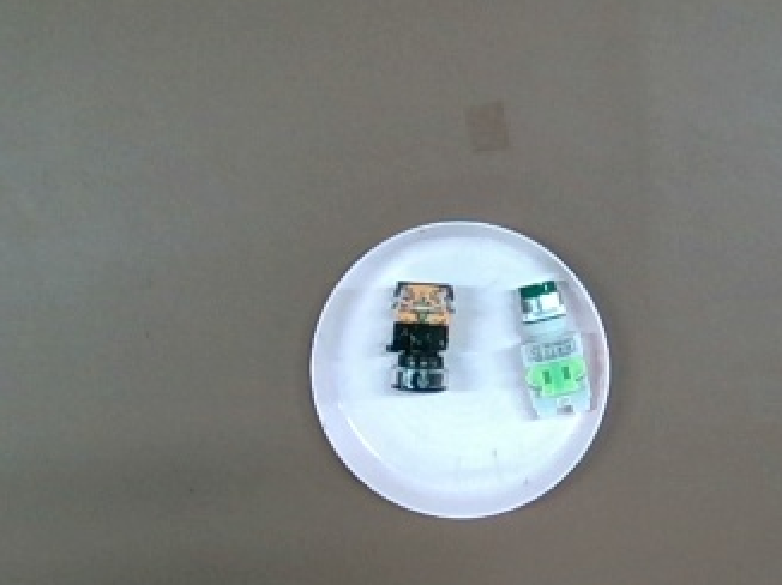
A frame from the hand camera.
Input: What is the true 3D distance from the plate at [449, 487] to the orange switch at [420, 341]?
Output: Roughly 9.8 cm in a straight line.
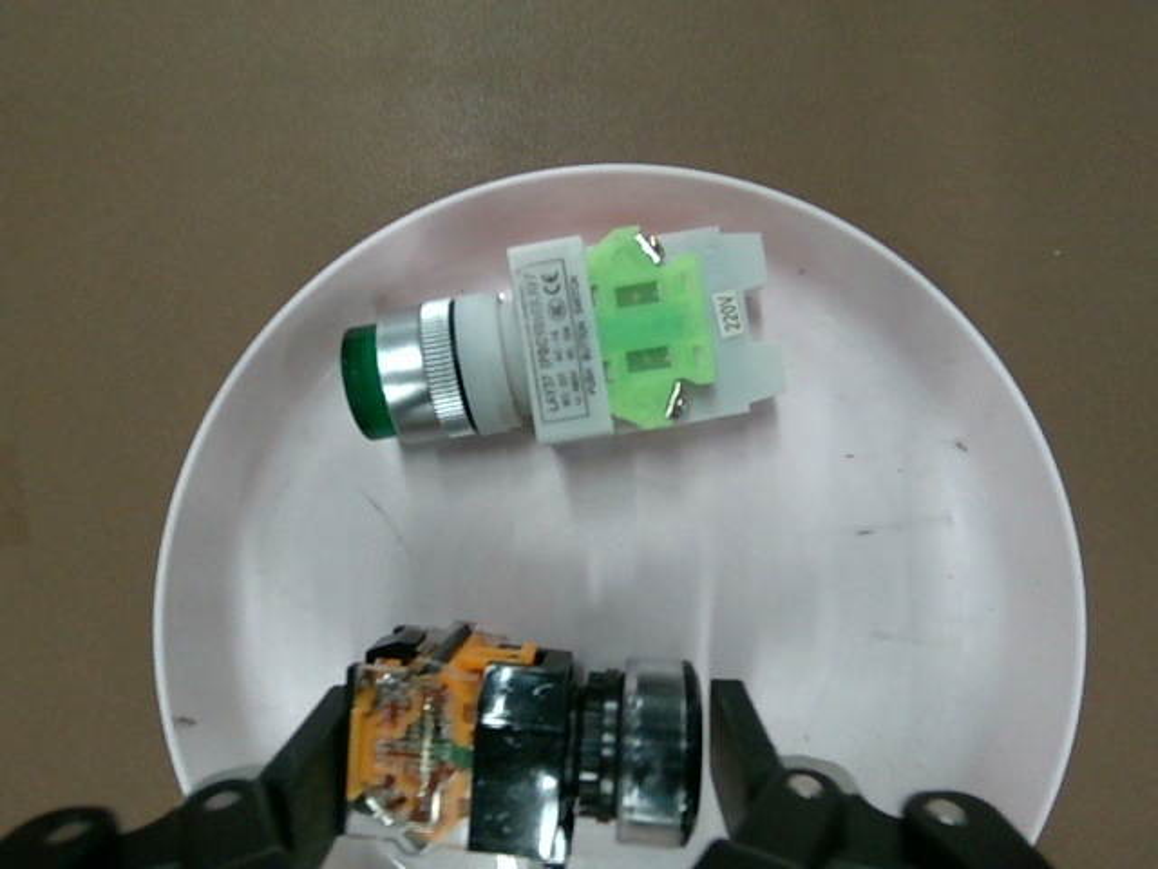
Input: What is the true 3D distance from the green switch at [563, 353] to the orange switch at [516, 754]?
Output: Roughly 7.1 cm in a straight line.
